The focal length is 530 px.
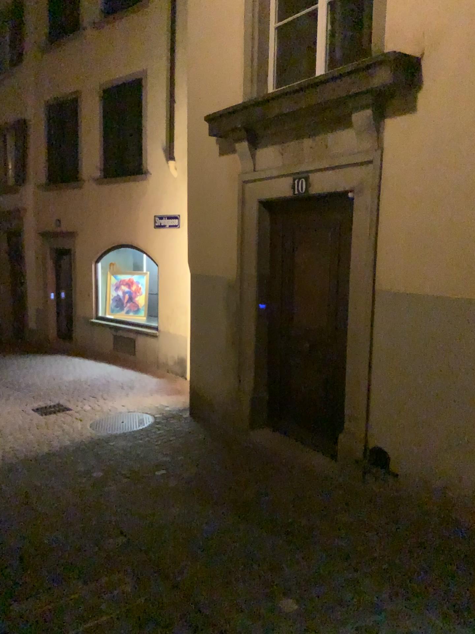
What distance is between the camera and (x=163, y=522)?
11.5ft

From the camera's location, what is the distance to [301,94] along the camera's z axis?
13.6ft

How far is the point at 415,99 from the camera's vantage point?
141 inches

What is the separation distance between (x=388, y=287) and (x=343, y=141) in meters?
1.22

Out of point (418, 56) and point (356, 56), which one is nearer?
point (418, 56)

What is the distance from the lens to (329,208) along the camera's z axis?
4531 mm

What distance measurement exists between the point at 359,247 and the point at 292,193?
0.93 m

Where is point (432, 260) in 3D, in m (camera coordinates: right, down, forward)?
(1.32, -0.34, 3.56)

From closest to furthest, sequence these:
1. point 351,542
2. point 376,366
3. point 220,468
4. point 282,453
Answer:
point 351,542 → point 376,366 → point 220,468 → point 282,453

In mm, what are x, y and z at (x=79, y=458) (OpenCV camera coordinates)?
(-1400, 1316, 4707)

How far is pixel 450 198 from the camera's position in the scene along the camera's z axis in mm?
3410

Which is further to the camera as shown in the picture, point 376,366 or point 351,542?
point 376,366

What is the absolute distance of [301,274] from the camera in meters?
4.85

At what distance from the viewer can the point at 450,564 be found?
2.95m

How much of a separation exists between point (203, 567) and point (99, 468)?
6.00 ft

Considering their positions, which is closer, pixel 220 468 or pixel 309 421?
pixel 220 468

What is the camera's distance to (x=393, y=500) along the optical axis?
12.4 feet

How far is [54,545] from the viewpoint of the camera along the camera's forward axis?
3.25 m

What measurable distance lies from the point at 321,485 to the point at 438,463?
91cm

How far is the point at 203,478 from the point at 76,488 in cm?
98

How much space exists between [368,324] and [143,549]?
2.25 meters

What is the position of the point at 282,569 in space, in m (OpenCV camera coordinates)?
(0.25, 1.43, 2.93)

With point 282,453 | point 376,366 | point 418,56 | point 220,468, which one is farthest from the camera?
point 282,453
